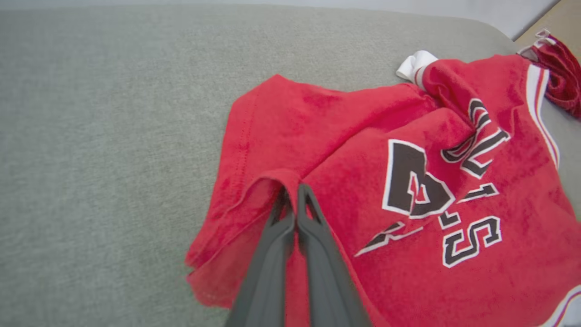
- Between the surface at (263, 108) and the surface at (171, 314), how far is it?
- Roughly 13.3cm
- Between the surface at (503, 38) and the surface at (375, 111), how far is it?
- Roughly 51.3cm
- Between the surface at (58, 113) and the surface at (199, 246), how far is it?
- Roughly 14.1cm
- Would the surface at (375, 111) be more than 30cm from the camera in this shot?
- Nope
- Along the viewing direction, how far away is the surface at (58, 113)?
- Roughly 14.9cm
